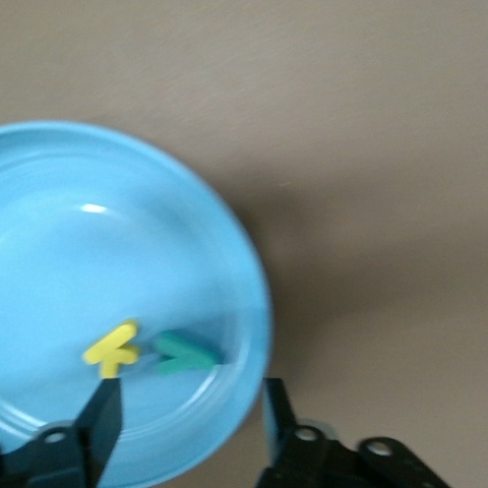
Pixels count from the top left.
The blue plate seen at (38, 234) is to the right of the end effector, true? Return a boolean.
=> false
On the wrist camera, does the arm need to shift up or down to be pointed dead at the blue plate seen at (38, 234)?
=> up
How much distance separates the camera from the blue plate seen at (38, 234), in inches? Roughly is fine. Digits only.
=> 8
